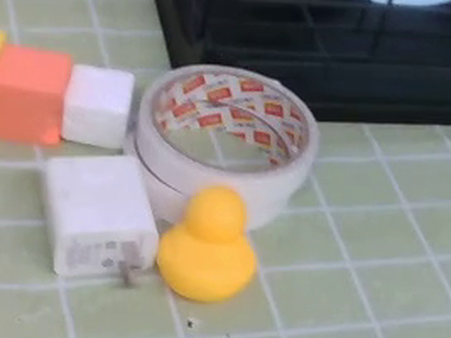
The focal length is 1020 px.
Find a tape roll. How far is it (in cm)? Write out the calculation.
Position in the image: (244, 105)
Edges: (128, 138), (316, 154)
Size in pixels = sqrt((316 - 128)^2 + (154 - 138)^2) = 189 px
Physical size ≈ 9.6 cm
Depth = focal length * physical size / size in pixels = 1020 * 9.6 / 189 = 51.8 cm
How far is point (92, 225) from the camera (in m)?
0.461
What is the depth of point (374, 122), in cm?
61.7
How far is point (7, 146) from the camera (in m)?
0.525
